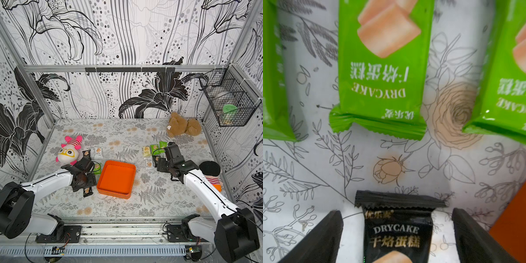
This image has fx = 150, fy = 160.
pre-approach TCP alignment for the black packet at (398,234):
Right: 0.003 m, then down: 0.010 m.
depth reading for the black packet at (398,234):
0.095 m.
